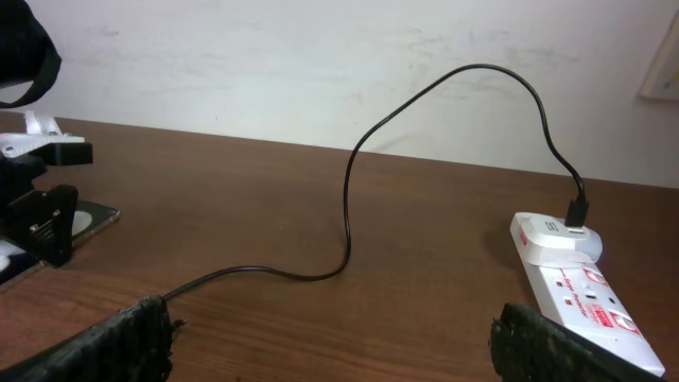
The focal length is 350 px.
Determine the left-right offset of the white adapter at (x=559, y=249) from the fingertips.
A. 210 millimeters right
B. 210 millimeters left
Answer: A
Still short of the white adapter at (x=559, y=249) after the jaws advance 460 millimeters straight ahead?
A. No
B. Yes
Answer: A
